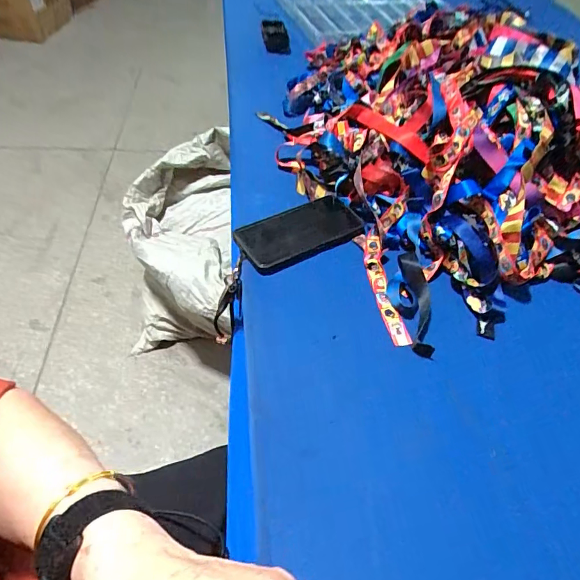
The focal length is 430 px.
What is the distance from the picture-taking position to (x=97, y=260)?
1.536m

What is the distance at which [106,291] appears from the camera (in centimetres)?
139.2

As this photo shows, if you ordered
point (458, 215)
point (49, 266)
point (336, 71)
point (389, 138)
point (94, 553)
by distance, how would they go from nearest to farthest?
point (94, 553) < point (458, 215) < point (389, 138) < point (336, 71) < point (49, 266)

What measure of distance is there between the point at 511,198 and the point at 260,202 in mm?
365

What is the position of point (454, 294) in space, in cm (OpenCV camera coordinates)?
(19.9, 0.6, 52.0)

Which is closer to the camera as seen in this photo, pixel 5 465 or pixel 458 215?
pixel 5 465

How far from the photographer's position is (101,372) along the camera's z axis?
1.214 m

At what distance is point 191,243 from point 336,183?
679mm

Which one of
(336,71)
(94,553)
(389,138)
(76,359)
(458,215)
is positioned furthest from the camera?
(76,359)

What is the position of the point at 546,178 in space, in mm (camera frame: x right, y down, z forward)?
(342, -149, 572)

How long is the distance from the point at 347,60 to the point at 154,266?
64.2cm

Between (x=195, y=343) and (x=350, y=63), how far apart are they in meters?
0.851

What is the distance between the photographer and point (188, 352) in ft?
4.190

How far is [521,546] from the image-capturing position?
434 mm

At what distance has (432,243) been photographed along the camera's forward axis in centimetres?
55.3

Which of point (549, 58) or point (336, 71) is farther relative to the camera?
point (336, 71)

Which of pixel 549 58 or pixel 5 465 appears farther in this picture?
pixel 549 58

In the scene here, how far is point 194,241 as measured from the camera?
1.192m

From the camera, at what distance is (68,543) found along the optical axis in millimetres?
238

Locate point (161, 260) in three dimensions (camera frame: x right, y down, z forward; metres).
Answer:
(-0.330, -0.076, 1.099)

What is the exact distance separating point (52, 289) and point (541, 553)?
143.0 cm

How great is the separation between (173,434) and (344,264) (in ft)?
2.690

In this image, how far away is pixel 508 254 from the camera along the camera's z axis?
20.42 inches
